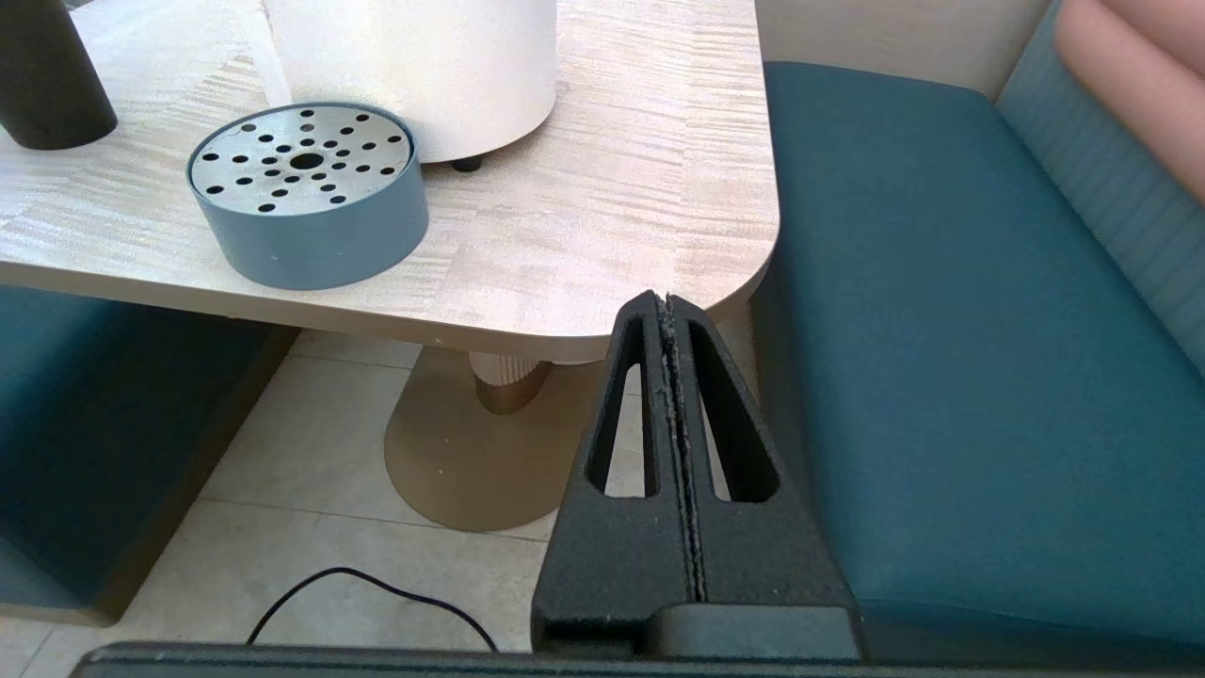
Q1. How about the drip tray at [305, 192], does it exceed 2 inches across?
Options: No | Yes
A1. Yes

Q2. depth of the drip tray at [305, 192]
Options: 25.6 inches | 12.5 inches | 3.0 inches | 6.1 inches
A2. 12.5 inches

